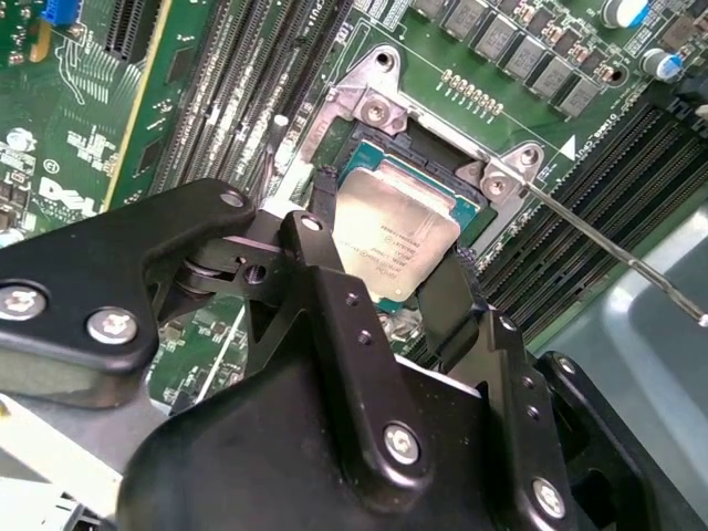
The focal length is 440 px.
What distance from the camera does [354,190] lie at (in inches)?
5.47

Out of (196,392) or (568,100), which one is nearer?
(568,100)

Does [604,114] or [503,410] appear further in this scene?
[604,114]

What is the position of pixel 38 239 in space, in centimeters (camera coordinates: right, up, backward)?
(-4.9, 0.4, -6.8)

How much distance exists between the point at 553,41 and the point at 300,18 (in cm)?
7.2

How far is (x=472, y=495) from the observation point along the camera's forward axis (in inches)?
2.71

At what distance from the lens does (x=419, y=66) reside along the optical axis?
0.129 m

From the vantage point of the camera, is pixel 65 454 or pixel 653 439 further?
pixel 653 439

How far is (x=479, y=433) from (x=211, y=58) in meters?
0.123

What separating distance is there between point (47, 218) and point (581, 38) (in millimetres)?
190

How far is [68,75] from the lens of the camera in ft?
0.444

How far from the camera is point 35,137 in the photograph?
147mm

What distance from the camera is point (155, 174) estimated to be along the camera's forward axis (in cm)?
14.6

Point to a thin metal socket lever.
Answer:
[620,253]

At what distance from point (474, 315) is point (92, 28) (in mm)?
140

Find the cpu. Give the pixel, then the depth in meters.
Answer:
[393, 227], 0.144 meters

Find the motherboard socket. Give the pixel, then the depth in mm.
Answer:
(376, 104), 129 mm

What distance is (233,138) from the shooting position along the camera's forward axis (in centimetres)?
14.2

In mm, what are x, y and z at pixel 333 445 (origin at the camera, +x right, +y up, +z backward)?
(-3, -27, -64)

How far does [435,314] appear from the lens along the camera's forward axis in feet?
0.471
